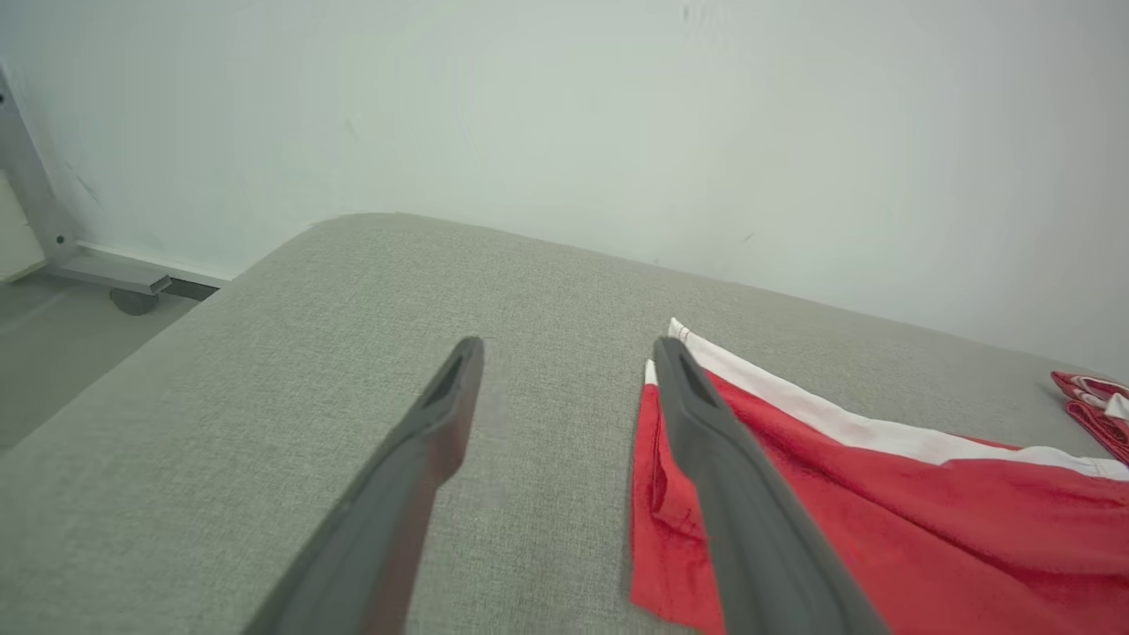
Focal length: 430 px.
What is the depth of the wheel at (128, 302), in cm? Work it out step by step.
True span ~ 7.0 cm
Edges: (111, 299), (155, 307)
Span in pixels = sqrt((155 - 111)**2 + (307 - 299)**2) = 45 px
Distance = focal length * true span / span in pixels = 430 * 7.0 / 45 = 66.9 cm
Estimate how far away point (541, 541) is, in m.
0.187
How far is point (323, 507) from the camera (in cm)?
18.5
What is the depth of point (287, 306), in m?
0.291
